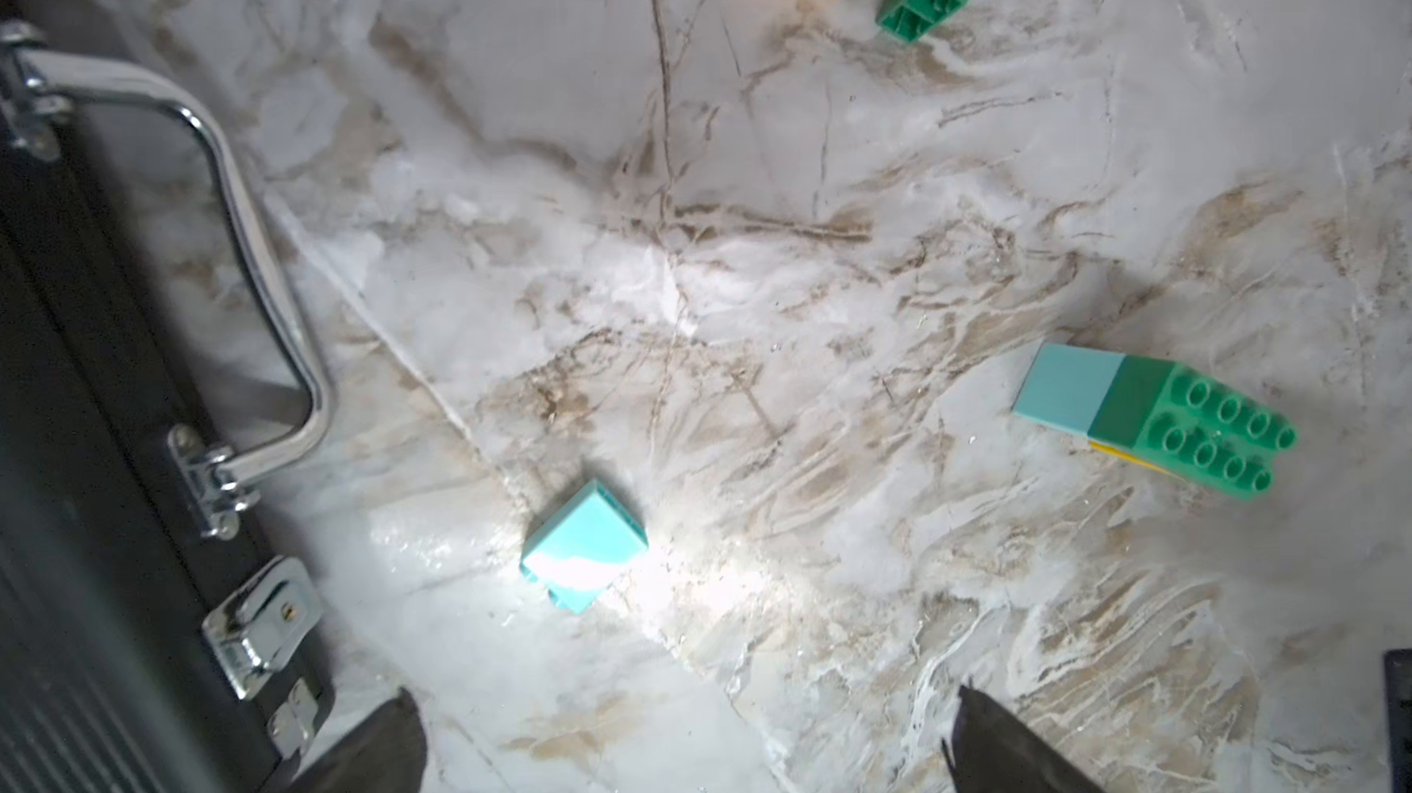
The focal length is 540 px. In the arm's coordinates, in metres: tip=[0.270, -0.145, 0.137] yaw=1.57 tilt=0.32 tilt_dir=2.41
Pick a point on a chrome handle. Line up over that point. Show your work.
Chrome handle: pixel (263, 270)
Going straight down, the gripper lands at: (619, 477)
Error right in the picture ≈ -0.114 m
Error up in the picture ≈ 0.077 m
Picture right, in the arm's axes = (cos(yaw), sin(yaw)) = (cos(1.57), sin(1.57)) = (0.001, 1.000)
Picture up, in the arm's axes = (-sin(yaw), cos(yaw)) = (-1.000, 0.001)
Move = error right × picture right + error up × picture up = -0.114 × (0.001, 1.000) + 0.077 × (-1.000, 0.001) = (-0.077, -0.114) m
New position = tip + move = (0.270, -0.145) + (-0.077, -0.114) = (0.193, -0.259) m
Distance to move = √((-0.077)² + (-0.114)²) = 0.138 m
Lined up before moving (within 0.02 m)? 0.138 ≥ 0.02, so no
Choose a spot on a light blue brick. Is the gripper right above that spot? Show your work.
Light blue brick: pixel (585, 542)
Going straight down, the gripper lands at: (619, 477)
Error right in the picture ≈ -0.015 m
Error up in the picture ≈ -0.018 m
Picture right, in the arm's axes = (cos(yaw), sin(yaw)) = (cos(1.57), sin(1.57)) = (0.001, 1.000)
Picture up, in the arm's axes = (-sin(yaw), cos(yaw)) = (-1.000, 0.001)
Move = error right × picture right + error up × picture up = -0.015 × (0.001, 1.000) + (-0.018) × (-1.000, 0.001) = (0.018, -0.015) m
New position = tip + move = (0.270, -0.145) + (0.018, -0.015) = (0.288, -0.160) m
Distance to move = √(0.018² + (-0.015)²) = 0.023 m
Lined up (within 0.02 m)? 0.023 ≥ 0.02, so no
